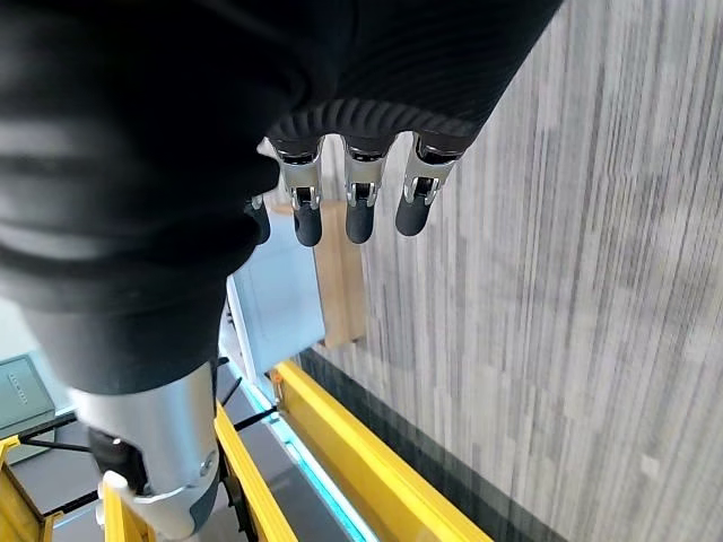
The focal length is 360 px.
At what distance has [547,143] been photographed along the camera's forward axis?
18.94 inches

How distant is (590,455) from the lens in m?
0.580

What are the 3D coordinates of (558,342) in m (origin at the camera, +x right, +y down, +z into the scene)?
(0.341, 0.087, 0.570)

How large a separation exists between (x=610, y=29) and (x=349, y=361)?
100.3cm

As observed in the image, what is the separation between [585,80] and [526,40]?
0.477 metres

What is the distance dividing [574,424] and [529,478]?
0.185 meters

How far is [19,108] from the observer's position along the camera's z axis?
0.128 feet

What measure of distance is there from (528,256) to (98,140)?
0.616 m

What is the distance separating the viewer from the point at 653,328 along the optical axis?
45.8cm

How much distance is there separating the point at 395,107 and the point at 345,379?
1.239 m

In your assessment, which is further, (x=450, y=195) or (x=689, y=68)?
(x=450, y=195)

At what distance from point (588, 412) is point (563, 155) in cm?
39.4

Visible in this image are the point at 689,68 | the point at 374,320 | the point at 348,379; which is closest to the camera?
the point at 689,68

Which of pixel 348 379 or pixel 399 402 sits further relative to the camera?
pixel 348 379

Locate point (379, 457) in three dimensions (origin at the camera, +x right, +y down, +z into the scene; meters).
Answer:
(0.083, 0.407, 0.858)

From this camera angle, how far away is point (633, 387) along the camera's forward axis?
497mm

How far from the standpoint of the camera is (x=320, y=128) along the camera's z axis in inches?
3.19

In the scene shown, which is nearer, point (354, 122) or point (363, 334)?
point (354, 122)

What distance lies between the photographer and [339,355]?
1.238 m

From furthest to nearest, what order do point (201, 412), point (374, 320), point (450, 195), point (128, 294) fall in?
1. point (374, 320)
2. point (450, 195)
3. point (201, 412)
4. point (128, 294)

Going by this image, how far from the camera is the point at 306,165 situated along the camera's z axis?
5.38 inches

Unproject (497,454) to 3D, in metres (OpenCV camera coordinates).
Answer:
(0.321, 0.348, 0.750)

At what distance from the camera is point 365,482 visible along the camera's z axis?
1.028 meters
